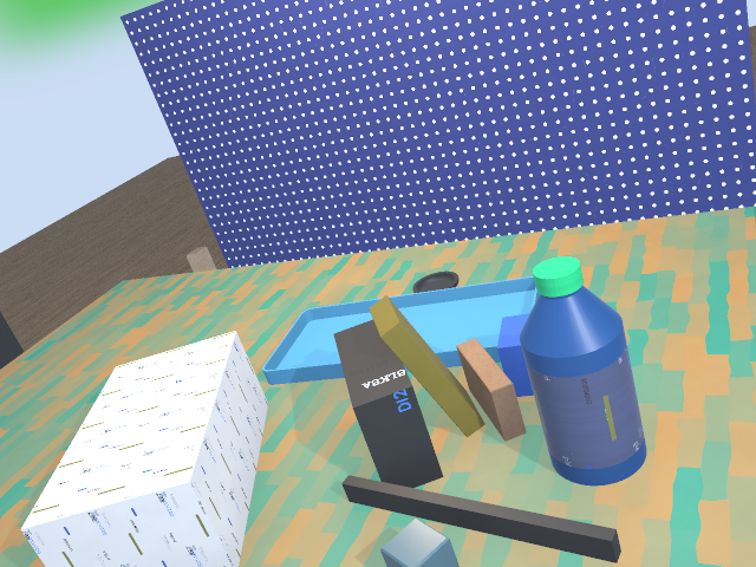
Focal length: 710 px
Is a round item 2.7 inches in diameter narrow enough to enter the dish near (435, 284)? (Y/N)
N.

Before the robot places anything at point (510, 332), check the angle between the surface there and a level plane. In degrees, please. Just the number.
0

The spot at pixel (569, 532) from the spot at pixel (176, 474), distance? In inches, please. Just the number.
10.4

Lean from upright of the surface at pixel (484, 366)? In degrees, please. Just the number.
90

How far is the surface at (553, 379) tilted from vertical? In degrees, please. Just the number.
0

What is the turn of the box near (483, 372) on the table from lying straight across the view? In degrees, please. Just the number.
77

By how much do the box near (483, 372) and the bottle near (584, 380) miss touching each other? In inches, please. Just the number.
1.1

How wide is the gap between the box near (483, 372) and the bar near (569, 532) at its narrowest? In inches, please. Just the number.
3.1

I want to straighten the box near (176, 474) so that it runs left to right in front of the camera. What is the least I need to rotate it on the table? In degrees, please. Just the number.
88

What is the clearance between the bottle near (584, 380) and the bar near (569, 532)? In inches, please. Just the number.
1.9

